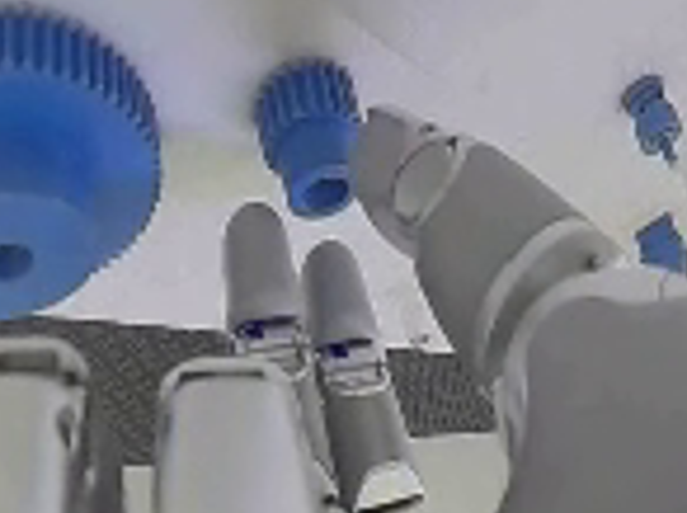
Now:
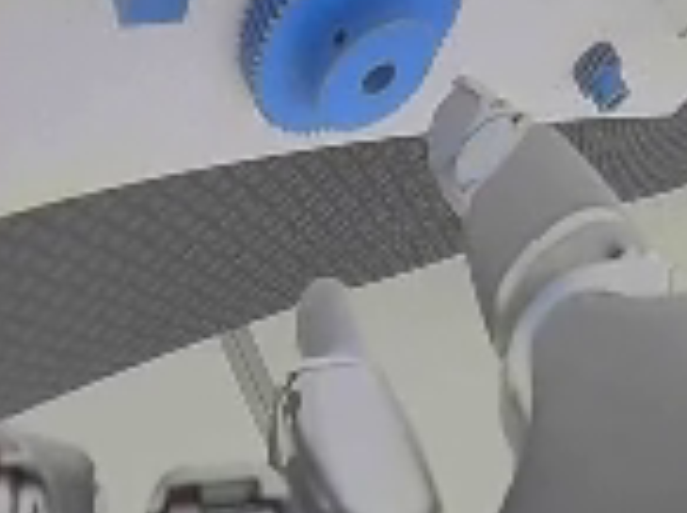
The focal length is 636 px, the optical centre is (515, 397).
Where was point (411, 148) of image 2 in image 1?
[155, 336]
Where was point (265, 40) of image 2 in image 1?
out of view
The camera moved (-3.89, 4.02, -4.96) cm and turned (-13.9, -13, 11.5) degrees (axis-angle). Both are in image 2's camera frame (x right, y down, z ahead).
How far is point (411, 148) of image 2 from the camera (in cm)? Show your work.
Same point in image 1: (155, 336)
Lens distortion: too large to triangulate
Depth by eye ≈ 26.8 cm
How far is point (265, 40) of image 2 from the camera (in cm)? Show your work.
Same point in image 1: out of view, so can't triangulate
Depth by eye ≈ 13.7 cm
